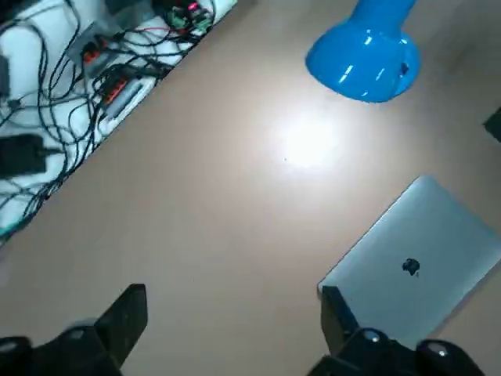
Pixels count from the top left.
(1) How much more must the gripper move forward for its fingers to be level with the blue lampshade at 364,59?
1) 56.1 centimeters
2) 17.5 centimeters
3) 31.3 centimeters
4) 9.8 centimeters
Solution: 2)
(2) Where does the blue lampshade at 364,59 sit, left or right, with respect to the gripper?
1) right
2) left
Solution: 1)
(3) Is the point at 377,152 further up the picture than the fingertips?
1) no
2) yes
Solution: 2)
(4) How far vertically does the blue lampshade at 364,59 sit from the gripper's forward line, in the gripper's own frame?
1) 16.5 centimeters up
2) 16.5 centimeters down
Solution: 1)
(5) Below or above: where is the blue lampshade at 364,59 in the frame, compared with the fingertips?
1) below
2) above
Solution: 2)
